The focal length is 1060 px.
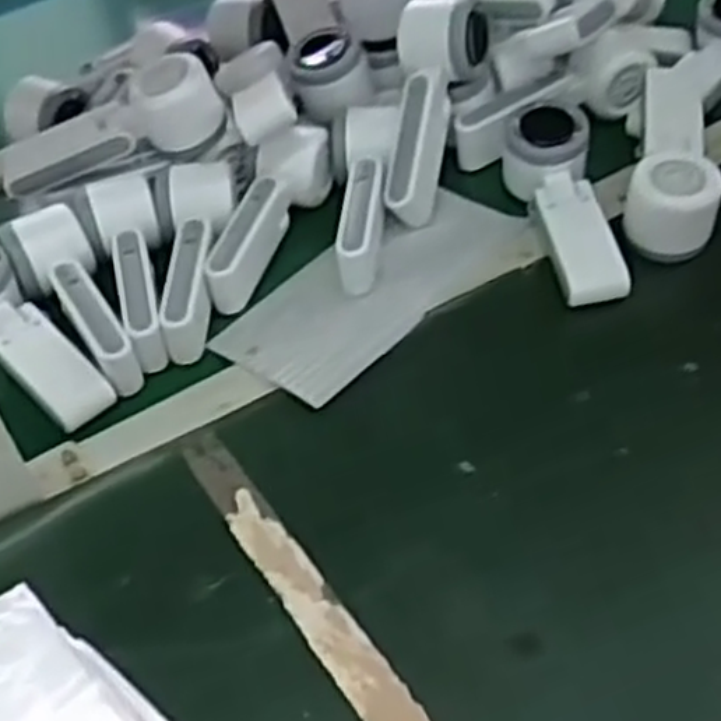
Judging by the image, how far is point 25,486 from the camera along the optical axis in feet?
2.012

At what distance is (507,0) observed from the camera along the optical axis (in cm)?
80.4

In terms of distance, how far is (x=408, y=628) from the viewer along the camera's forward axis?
0.551m

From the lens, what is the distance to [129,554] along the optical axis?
584mm

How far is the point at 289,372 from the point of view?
67.3 centimetres

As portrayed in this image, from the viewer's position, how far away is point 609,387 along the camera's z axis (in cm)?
66.0

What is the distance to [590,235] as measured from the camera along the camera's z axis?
2.330 ft

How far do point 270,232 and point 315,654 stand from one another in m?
0.329

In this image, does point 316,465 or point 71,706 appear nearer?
point 71,706

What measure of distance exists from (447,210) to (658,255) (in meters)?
0.155

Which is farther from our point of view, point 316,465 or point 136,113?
point 136,113

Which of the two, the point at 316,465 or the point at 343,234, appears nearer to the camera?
the point at 316,465

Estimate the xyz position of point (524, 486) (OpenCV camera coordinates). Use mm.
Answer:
(96, 74, 622)

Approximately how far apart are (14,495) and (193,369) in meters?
0.145

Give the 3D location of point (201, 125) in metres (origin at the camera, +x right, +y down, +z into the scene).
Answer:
(-0.115, -0.171, 0.781)

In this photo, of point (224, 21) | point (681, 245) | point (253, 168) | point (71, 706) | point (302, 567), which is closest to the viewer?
point (71, 706)

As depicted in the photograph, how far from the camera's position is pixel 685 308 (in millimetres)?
694

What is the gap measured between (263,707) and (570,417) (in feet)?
0.852

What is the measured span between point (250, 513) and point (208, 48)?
1.476 feet

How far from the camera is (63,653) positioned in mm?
501

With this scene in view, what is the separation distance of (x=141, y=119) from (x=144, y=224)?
79 mm

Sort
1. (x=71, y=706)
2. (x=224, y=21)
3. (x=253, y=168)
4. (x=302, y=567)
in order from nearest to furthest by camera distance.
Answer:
1. (x=71, y=706)
2. (x=302, y=567)
3. (x=253, y=168)
4. (x=224, y=21)

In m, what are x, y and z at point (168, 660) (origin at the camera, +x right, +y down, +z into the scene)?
(-0.100, 0.155, 0.539)
